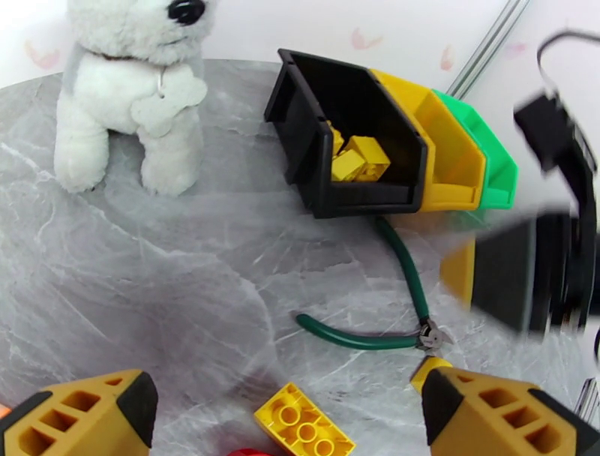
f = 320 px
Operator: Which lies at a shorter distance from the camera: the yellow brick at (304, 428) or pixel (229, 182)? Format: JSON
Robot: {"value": "yellow brick at (304, 428)"}
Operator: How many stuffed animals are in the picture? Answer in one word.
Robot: One
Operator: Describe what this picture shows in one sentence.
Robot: A robot gripper's view of a grey marbled table with a plush dog, black, yellow and green bins, green-handled pliers and some yellow toy bricks.
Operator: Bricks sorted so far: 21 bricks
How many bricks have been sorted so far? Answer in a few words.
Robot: 21 bricks
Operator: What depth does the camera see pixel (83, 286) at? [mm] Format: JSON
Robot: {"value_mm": 181}
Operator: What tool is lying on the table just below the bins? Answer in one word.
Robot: Pliers
